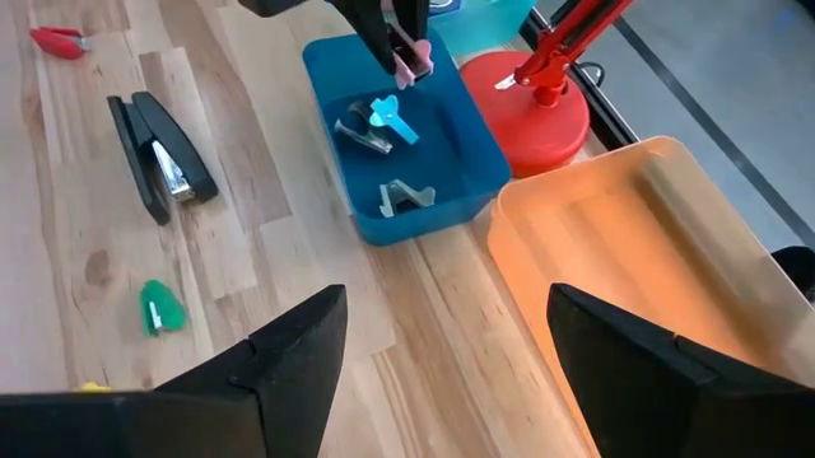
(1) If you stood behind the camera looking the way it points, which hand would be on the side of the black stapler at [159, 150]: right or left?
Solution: left
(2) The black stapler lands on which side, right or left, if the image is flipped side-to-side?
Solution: right
